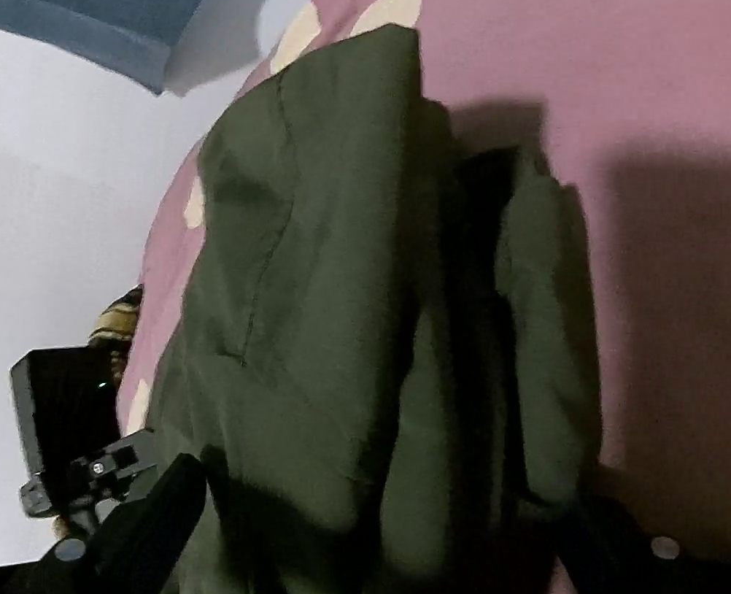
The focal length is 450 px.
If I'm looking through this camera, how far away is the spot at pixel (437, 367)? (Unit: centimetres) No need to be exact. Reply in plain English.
I'd say 9cm.
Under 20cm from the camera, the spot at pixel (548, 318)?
yes
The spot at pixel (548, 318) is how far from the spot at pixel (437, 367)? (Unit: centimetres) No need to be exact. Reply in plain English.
Around 3cm, point to point.
